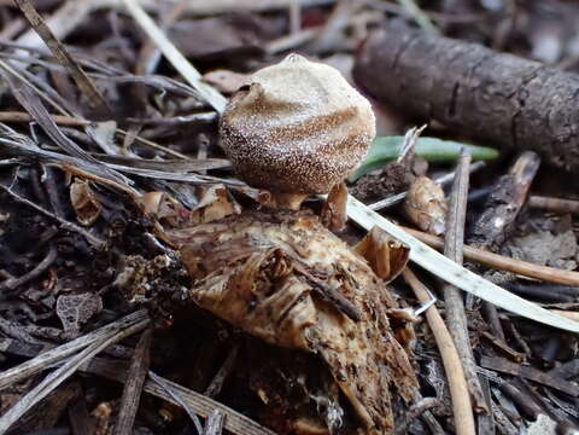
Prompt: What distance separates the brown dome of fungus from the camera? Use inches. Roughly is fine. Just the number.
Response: 3

